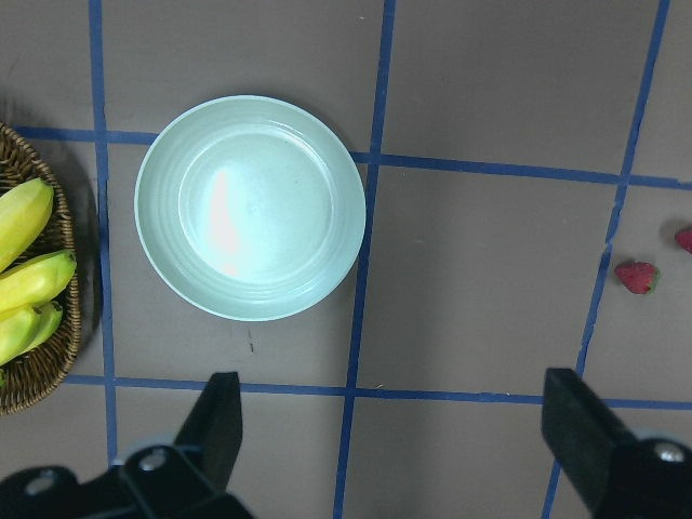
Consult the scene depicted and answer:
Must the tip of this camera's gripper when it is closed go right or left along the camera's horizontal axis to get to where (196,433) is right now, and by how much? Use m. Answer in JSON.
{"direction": "left", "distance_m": 0.046}

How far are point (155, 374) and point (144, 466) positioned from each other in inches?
17.42

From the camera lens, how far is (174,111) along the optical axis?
43.7 centimetres

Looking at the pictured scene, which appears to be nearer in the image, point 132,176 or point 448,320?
point 132,176

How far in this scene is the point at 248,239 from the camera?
46.5 cm

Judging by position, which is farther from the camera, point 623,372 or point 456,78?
point 623,372

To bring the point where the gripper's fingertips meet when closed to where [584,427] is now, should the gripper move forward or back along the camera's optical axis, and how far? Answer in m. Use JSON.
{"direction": "back", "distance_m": 0.042}

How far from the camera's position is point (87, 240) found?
462mm

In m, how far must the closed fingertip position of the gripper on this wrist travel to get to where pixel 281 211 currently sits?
0.32

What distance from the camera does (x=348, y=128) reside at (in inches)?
17.70

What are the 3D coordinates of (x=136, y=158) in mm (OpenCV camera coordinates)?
(-192, -88, 445)

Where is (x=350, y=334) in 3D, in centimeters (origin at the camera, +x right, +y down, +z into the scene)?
(-0.4, 7.6, 50.4)

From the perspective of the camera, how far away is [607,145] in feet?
1.54

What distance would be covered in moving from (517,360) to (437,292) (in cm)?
11.7

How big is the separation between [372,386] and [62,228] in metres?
0.32

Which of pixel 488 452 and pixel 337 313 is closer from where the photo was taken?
pixel 337 313

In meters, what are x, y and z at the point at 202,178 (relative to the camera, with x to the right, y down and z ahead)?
(-0.134, -0.070, 0.447)

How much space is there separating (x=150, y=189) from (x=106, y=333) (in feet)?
0.51

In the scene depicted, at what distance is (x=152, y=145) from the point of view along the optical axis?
1.368ft

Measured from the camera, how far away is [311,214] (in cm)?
46.3

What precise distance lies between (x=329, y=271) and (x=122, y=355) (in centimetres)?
22.1

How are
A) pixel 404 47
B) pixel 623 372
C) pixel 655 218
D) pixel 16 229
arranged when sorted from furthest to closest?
pixel 623 372 → pixel 655 218 → pixel 404 47 → pixel 16 229

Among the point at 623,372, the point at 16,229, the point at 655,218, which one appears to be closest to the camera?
the point at 16,229

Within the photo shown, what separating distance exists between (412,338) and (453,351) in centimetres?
4.6

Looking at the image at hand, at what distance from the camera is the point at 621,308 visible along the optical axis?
51.7 centimetres

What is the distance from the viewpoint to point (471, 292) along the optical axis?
1.640 feet

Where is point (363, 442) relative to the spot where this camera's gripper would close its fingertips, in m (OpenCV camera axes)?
(-0.002, 0.159, 0.380)
